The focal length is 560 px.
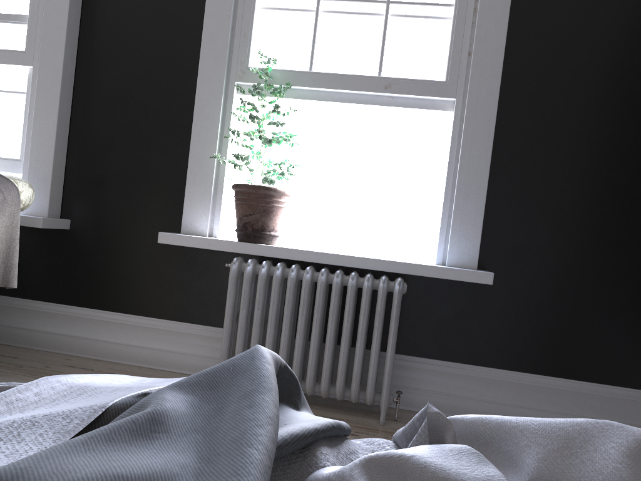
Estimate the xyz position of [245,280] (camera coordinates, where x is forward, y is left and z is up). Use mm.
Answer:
(3204, 435, -169)

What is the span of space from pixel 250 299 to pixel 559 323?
185cm

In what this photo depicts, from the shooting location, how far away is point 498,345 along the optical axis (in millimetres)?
3367

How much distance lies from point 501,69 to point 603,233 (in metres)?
1.13

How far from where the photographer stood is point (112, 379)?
1065mm

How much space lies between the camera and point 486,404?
335cm

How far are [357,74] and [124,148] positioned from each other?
1625 mm

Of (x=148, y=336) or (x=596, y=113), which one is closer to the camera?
(x=596, y=113)

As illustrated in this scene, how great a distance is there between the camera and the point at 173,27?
3.66m

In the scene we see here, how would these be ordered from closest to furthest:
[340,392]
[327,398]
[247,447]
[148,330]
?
[247,447]
[340,392]
[327,398]
[148,330]

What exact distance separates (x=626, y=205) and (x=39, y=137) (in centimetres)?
371

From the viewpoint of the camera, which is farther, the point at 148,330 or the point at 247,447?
the point at 148,330

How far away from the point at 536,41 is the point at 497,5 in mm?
327

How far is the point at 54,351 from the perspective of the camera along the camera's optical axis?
12.4 ft

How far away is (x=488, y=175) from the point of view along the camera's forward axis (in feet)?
10.6

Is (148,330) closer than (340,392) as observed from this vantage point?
No

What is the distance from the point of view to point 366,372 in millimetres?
3472

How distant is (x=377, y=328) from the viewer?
3094 mm

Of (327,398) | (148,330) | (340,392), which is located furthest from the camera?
(148,330)

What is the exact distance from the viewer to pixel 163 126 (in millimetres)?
3681

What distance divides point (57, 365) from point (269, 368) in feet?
10.3

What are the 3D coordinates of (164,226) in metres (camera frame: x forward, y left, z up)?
(3.69, 1.04, 0.17)

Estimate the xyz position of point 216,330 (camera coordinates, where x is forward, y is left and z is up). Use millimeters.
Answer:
(3637, 683, -516)
